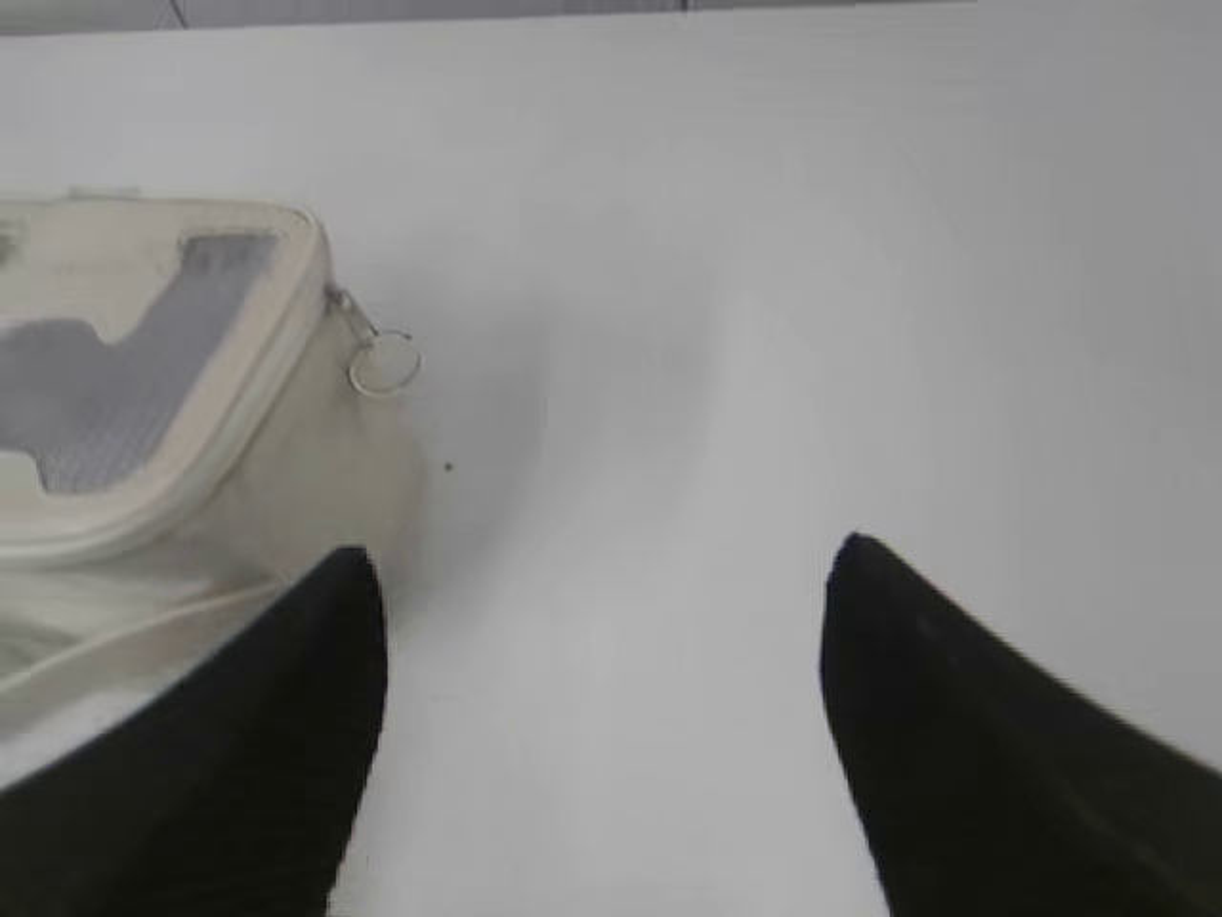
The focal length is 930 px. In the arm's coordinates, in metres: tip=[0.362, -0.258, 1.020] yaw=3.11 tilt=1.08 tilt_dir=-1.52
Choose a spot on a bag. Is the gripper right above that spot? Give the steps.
Bag: at (174, 413)
Where the gripper would land: below the picture
Error right in the picture: about -0.142 m
Error up in the picture: about 0.124 m
Picture right, in the arm's axes = (cos(yaw), sin(yaw)) = (cos(3.11), sin(3.11)) = (-1.000, 0.032)
Picture up, in the arm's axes = (-sin(yaw), cos(yaw)) = (-0.032, -1.000)
Move = error right * picture right + error up * picture up = -0.142 * (-1.000, 0.032) + 0.124 * (-0.032, -1.000) = (0.138, -0.129) m
New position = tip + move = (0.362, -0.258) + (0.138, -0.129) = (0.500, -0.387) m
Distance to move = sqrt(0.138^2 + (-0.129)^2) = 0.189 m
Lined up (within 0.02 m)? 0.189 >= 0.02, so no
